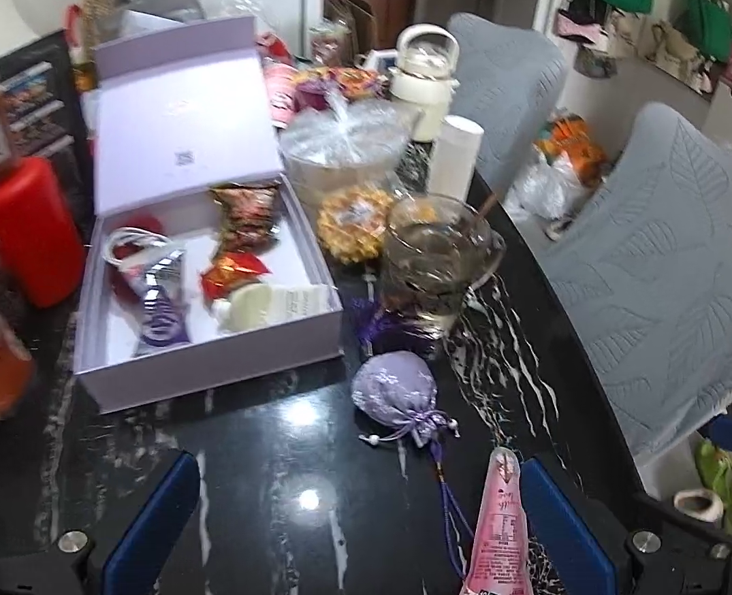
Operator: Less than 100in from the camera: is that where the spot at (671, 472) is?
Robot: yep
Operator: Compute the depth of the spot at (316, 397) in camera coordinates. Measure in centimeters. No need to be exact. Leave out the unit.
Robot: 33
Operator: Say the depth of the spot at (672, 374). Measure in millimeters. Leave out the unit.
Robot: 450
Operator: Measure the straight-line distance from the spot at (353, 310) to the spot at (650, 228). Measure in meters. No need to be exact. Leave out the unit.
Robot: 0.48
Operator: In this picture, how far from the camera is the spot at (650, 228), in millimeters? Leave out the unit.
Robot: 522
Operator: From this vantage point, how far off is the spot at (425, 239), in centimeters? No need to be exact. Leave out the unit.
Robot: 35
